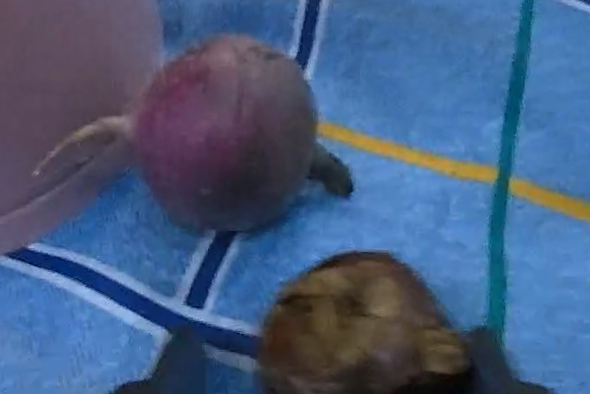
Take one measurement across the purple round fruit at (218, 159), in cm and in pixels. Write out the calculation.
Physical size: about 4.8 cm
Edge pixels: (174, 57), (249, 231)
Apparent size = sqrt((249 - 174)^2 + (231 - 57)^2) = 189 px
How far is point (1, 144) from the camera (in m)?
0.115
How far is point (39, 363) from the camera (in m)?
0.112
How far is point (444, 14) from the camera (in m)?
0.177
